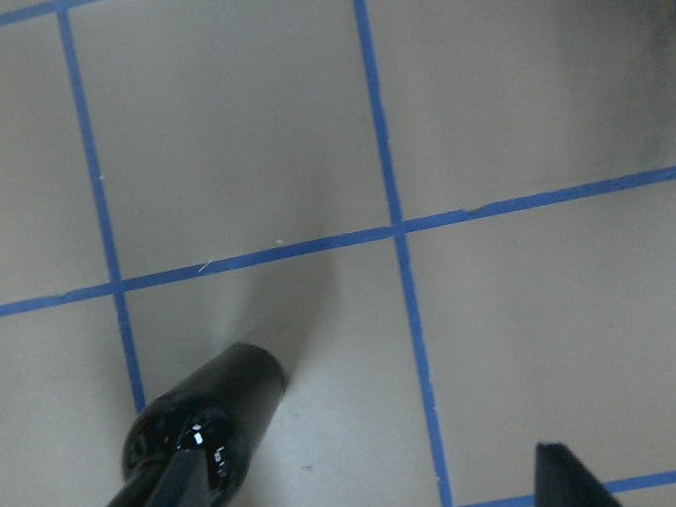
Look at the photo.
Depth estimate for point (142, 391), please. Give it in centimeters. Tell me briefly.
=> It's 45.3 centimetres away.
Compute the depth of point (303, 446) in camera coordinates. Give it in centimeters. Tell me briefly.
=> The camera is 44.7 centimetres from point (303, 446).
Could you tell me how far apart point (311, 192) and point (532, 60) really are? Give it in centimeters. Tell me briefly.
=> Straight line: 20.1 centimetres.
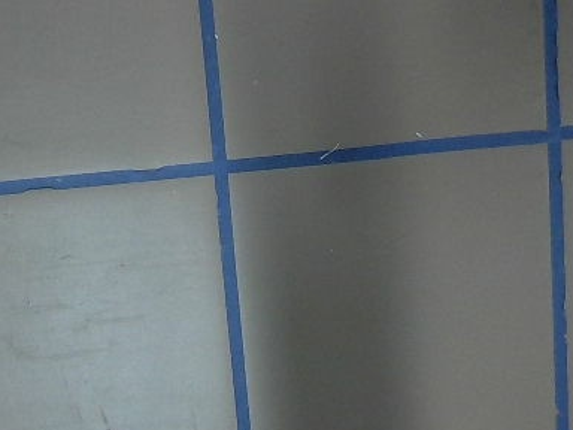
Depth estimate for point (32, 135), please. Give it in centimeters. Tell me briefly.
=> It's 48.5 centimetres away.
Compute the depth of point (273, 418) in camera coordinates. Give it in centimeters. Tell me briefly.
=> The camera is 52.0 centimetres from point (273, 418).
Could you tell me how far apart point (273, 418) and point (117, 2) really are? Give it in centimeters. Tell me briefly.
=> Straight line: 32.6 centimetres.
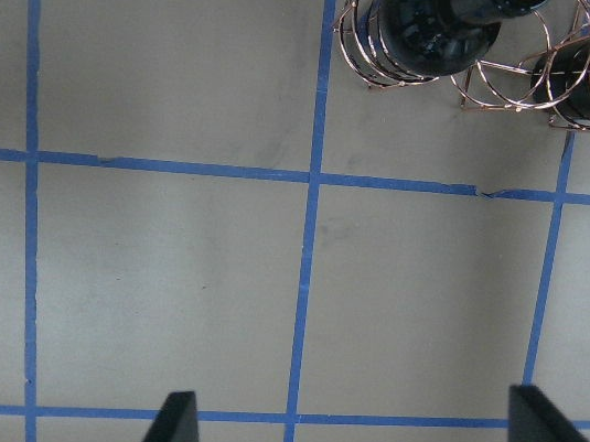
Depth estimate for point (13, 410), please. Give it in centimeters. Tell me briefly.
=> It's 48.8 centimetres away.
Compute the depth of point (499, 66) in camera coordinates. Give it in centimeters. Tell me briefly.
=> The camera is 44.5 centimetres from point (499, 66).
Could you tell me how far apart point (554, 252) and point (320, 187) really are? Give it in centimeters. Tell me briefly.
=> Straight line: 24.0 centimetres.
